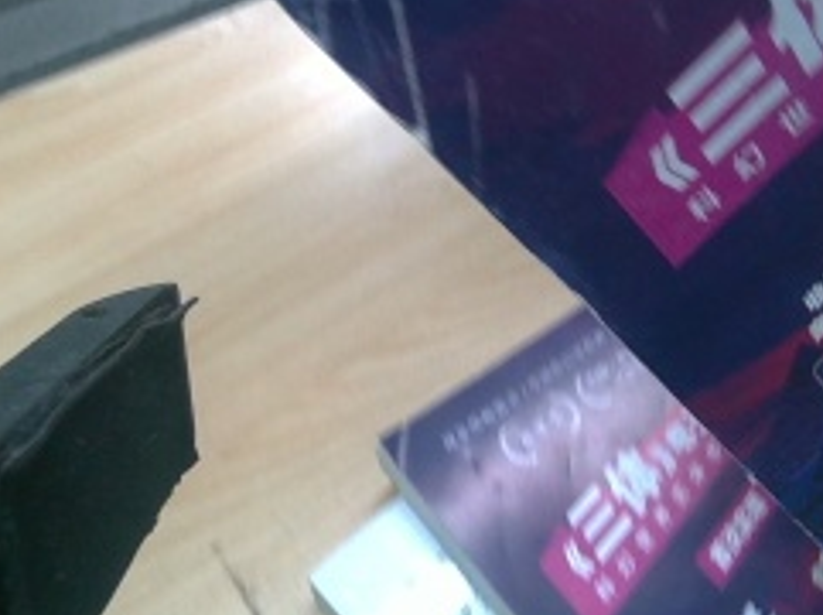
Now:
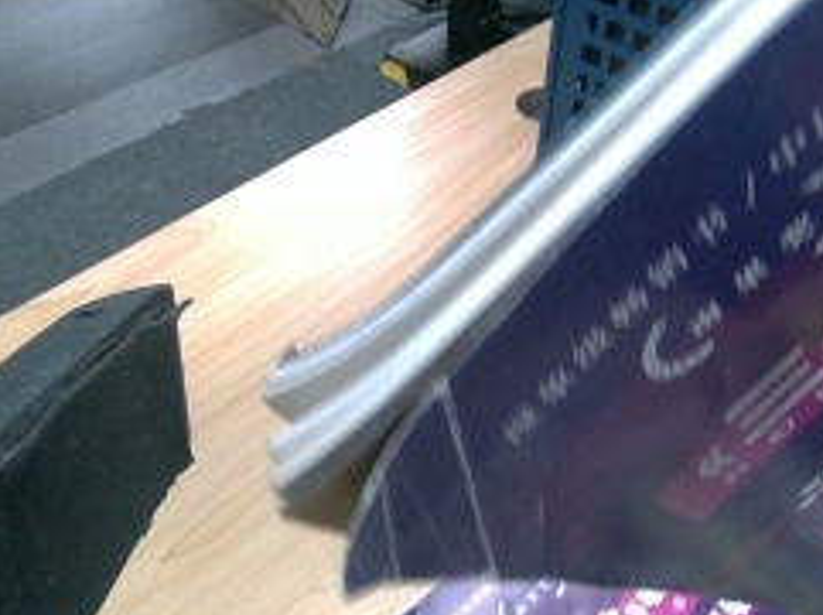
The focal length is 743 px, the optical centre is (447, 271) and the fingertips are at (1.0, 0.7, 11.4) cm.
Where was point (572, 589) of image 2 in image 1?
[587, 424]
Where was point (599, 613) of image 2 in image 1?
[618, 451]
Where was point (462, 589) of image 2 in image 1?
[460, 411]
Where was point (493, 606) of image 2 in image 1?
[494, 434]
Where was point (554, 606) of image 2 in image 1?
[566, 440]
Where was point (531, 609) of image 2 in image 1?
[538, 441]
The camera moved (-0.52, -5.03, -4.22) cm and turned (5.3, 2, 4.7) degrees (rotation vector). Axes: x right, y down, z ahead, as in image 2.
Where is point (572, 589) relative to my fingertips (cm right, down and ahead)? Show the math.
In image 1: (587, 424)
Lens distortion: small
Corrected for the turn = (587, 424) rotated by (-5.3, -2, -4.7) degrees = (578, 485)
Parallax in y = 485 - 589 = -104 px
Pixels from centre = 485 - 271 = 214 px
Depth = (focal length × move down - pixels from centre × move ahead) / parallax = (743 × (-5.03) - 214 × (-4.22)) / (-104) = (-3737.29 - (-903.08)) / (-104) = -2834.21 / (-104) = 27.3 cm
Right of the camera = (x - centre x) × depth / focal length = (572 - 447) × 27.3 / 743 = 4.6 cm
Down from the camera = (y - centre y) × depth / focal length = (589 - 271) × 27.3 / 743 = 11.7 cm
From the fingertips = (right, down, depth) - fingertips = (4.6, 11.7, 27.3) - (1.0, 0.7, 11.4) = (3.6, 11.0, 15.9) cm
Between the fingers? no
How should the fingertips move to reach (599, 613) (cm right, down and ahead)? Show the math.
In image 1: (618, 451)
Lens distortion: small
Corrected for the turn = (618, 451) rotated by (-5.3, -2, -4.7) degrees = (612, 510)
Parallax in y = 510 - 613 = -103 px
Pixels from centre = 510 - 271 = 239 px
Depth = (focal length × move down - pixels from centre × move ahead) / parallax = (743 × (-5.03) - 239 × (-4.22)) / (-103) = (-3737.29 - (-1008.58)) / (-103) = -2728.71 / (-103) = 26.5 cm
Right of the camera = (x - centre x) × depth / focal length = (599 - 447) × 26.5 / 743 = 5.4 cm
Down from the camera = (y - centre y) × depth / focal length = (613 - 271) × 26.5 / 743 = 12.2 cm
From the fingertips = (right, down, depth) - fingertips = (5.4, 12.2, 26.5) - (1.0, 0.7, 11.4) = (4.4, 11.5, 15.1) cm
Between the fingers? no
